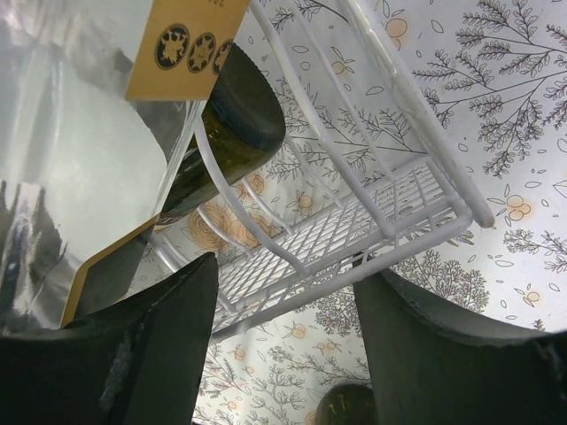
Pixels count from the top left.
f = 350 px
Prompt: Is it the spot at pixel x=137, y=333 or the spot at pixel x=282, y=372 that's farther from the camera?
Response: the spot at pixel x=282, y=372

Prompt: Is it the spot at pixel x=181, y=247 or the spot at pixel x=530, y=274 that's farther from the camera?
Response: the spot at pixel x=181, y=247

Prompt: Is it the spot at pixel x=307, y=47 or the spot at pixel x=108, y=349 that's farther from the camera?
Response: the spot at pixel x=307, y=47

Prompt: Tell me the distance from the viewpoint to the spot at pixel x=516, y=199. Report lengths in cm.
Response: roughly 22.8 centimetres

Prompt: what is distance between the spot at pixel x=282, y=372 and the spot at pixel x=108, y=349
Report lengths in cm.
Response: roughly 29.4 centimetres

Prompt: The spot at pixel x=181, y=247 to the spot at pixel x=516, y=199, how far? Report lengths in cm.
Response: roughly 26.6 centimetres

Prompt: What is the direct line distance between the spot at pixel x=530, y=274 and the spot at pixel x=307, y=47? Report lengths in cm.
Response: roughly 22.1 centimetres

